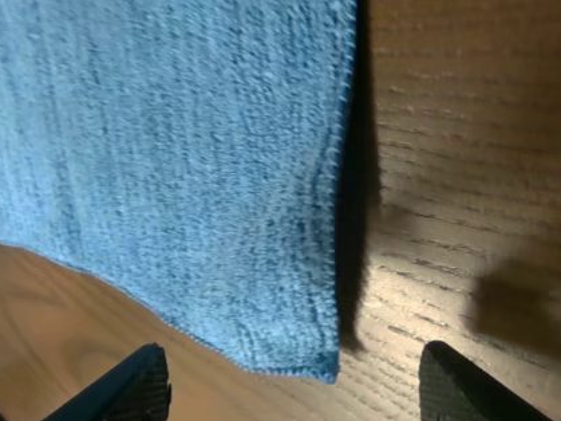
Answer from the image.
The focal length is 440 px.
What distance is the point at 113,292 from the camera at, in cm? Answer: 20.1 centimetres.
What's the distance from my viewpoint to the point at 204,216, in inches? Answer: 5.7 inches.
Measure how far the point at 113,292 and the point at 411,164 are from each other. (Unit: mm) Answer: 157 millimetres.
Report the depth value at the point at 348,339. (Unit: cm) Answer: 12.2 centimetres.
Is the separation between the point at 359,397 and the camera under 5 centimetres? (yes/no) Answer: No.
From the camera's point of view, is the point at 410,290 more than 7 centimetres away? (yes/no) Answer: Yes.
